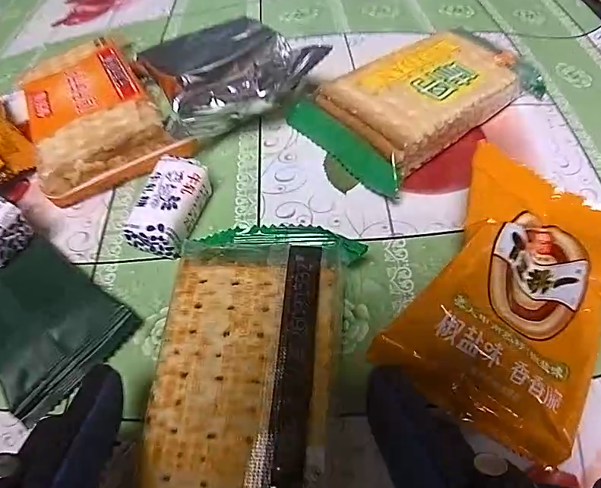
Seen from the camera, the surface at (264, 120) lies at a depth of 7.7 inches.
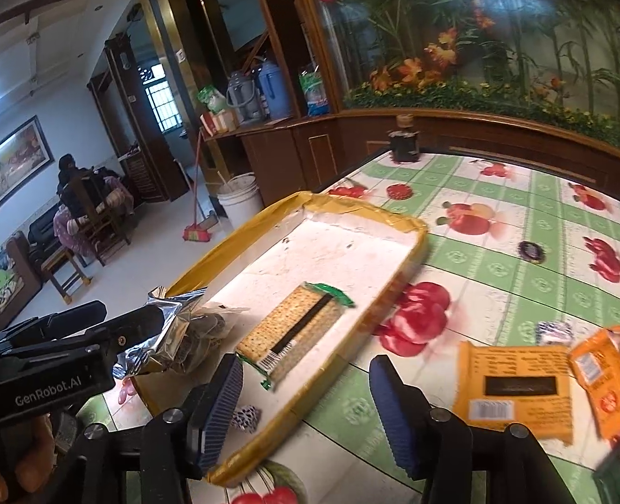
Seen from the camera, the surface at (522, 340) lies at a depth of 7.0 inches.
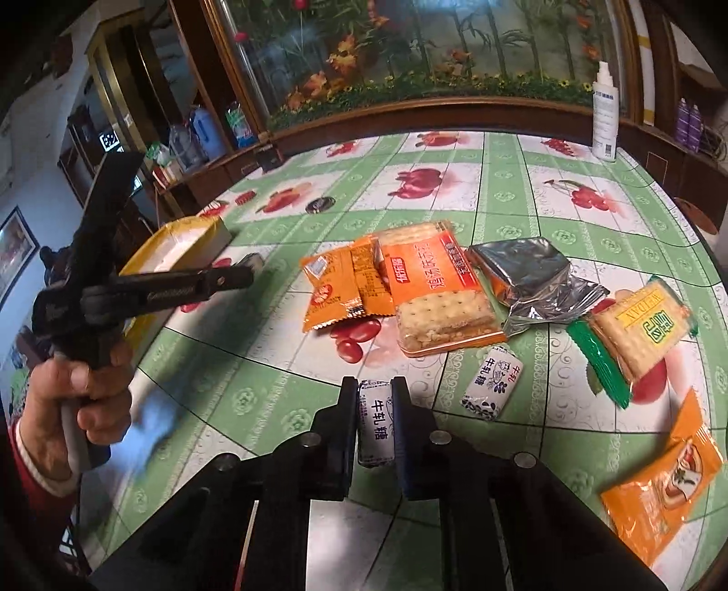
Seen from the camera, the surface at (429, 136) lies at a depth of 16.6 inches.
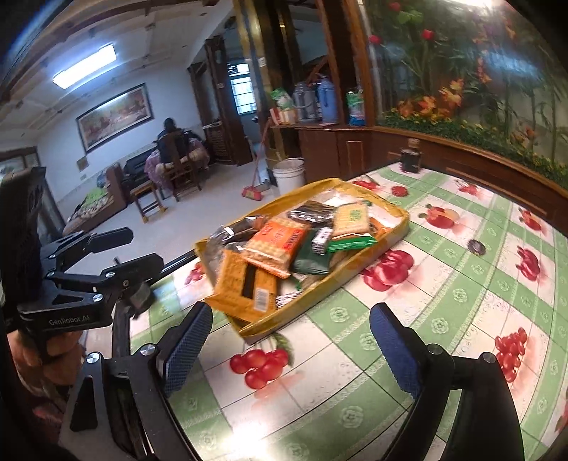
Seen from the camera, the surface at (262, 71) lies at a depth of 63.6 inches.
